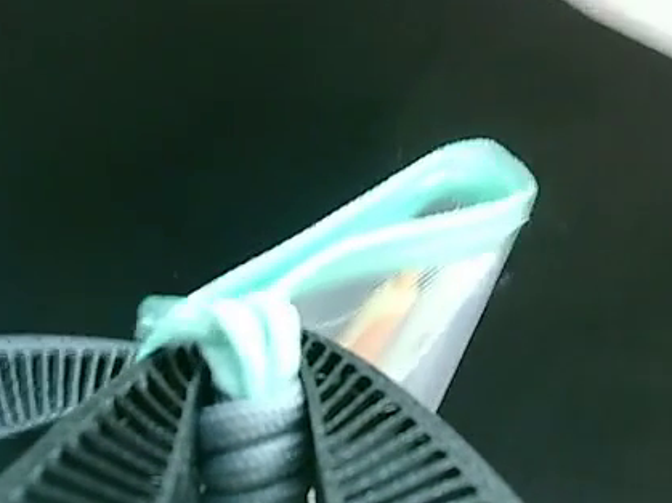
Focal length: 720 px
depth reading for the spot at (324, 188) (m) = 0.456
depth reading for the spot at (270, 342) (m) = 0.112
depth reading for the spot at (244, 34) (m) = 0.531
depth reading for the spot at (504, 15) (m) = 0.531
depth reading for the spot at (607, 492) (m) = 0.356
depth reading for the spot at (28, 90) (m) = 0.510
estimated 3D distance, the spot at (28, 90) to the spot at (607, 492) (m) = 0.447
the spot at (610, 414) depth estimate (m) = 0.376
